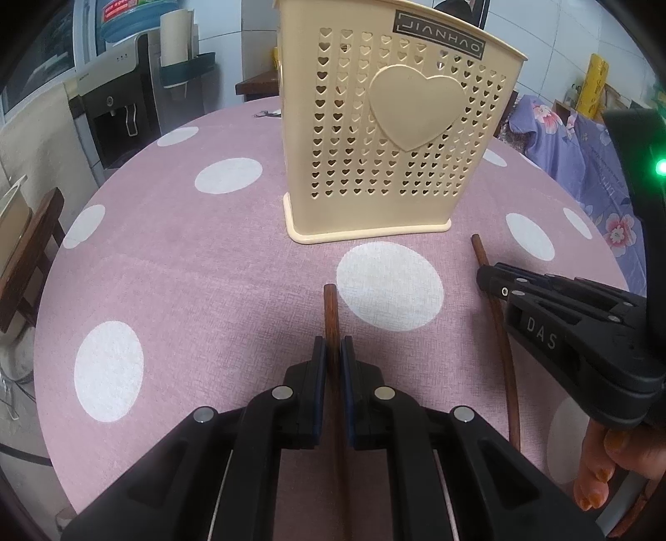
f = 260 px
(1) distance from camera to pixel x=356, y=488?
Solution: Its depth is about 0.089 m.
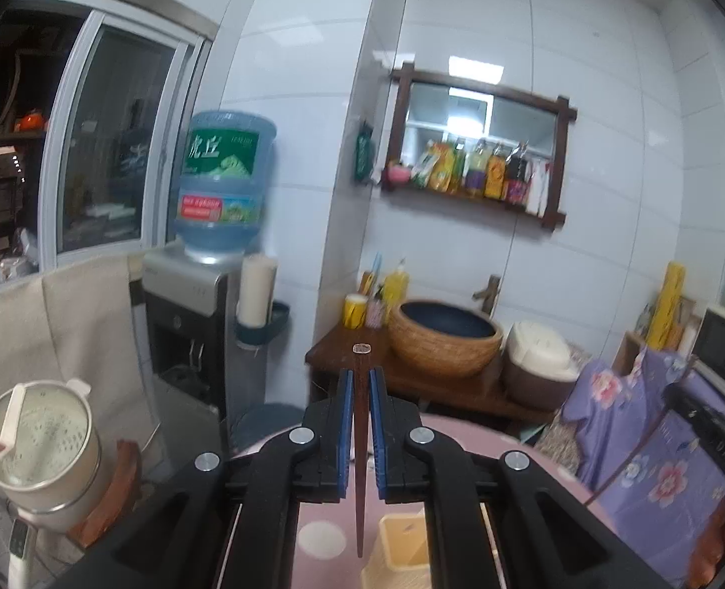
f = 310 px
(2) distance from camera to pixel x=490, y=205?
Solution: Its depth is about 1.018 m.
